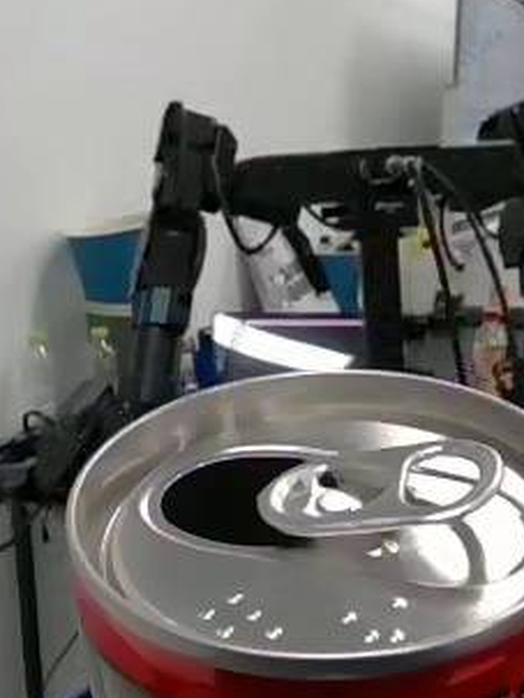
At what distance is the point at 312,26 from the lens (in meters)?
2.73

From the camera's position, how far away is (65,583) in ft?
6.40

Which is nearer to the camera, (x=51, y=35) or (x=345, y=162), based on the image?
(x=345, y=162)

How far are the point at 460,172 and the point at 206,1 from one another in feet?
5.59

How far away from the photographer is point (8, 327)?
5.670ft

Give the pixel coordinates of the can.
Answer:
[340, 678]

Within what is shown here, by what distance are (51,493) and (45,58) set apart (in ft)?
4.18

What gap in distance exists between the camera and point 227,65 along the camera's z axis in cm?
231.8

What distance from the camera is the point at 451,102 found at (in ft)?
9.84

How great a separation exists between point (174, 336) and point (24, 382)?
119.1 cm

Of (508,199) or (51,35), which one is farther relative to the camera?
(51,35)

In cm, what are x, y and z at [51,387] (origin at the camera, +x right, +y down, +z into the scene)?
(-41.7, 7.8, 185.2)

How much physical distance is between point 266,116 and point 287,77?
6.89 inches

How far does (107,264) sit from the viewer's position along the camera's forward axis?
5.718 ft

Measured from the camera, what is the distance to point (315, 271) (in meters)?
2.44

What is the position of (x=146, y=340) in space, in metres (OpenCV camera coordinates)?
(-0.080, -0.005, 0.652)

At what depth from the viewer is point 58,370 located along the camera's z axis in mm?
1867
